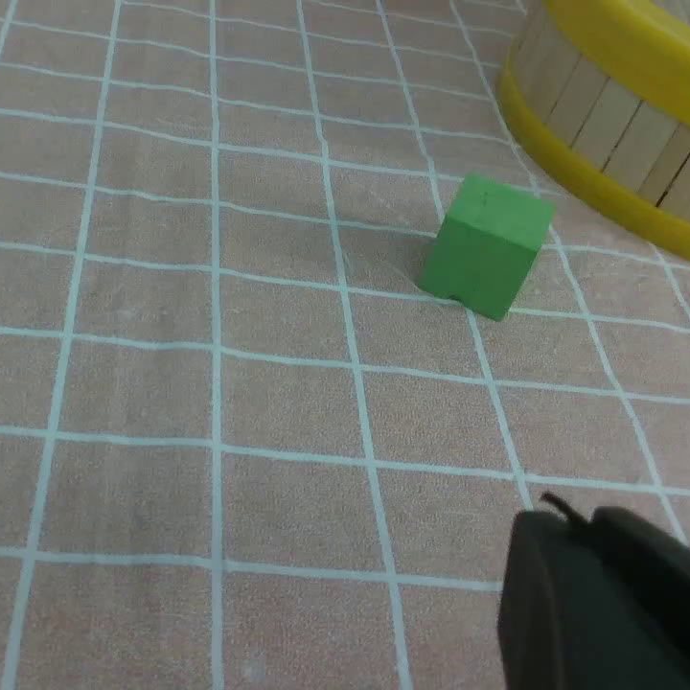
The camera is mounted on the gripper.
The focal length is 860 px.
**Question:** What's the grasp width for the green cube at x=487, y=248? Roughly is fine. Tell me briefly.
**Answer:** The green cube at x=487, y=248 measures 4 centimeters across.

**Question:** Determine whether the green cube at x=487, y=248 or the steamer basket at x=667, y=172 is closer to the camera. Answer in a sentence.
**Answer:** Looking at the green cube at x=487, y=248 and the steamer basket at x=667, y=172, the camera sits closer to the green cube.

